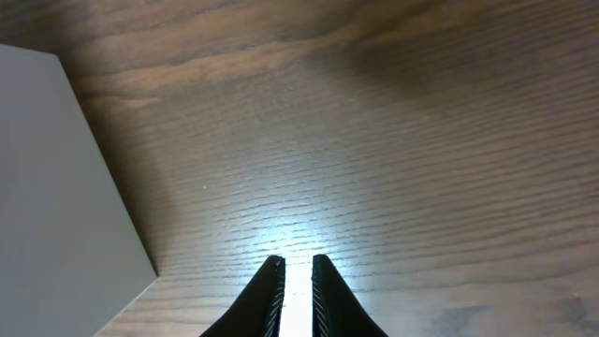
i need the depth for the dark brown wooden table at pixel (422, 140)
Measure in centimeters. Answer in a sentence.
Along the camera's viewing axis, the dark brown wooden table at pixel (422, 140) is 19.0 centimeters out.
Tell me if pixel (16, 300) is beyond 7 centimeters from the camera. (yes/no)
Yes.
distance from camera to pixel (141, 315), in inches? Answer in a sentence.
From the viewpoint of this photo, pixel (141, 315) is 9.9 inches away.
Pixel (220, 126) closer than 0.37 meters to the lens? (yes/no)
Yes.
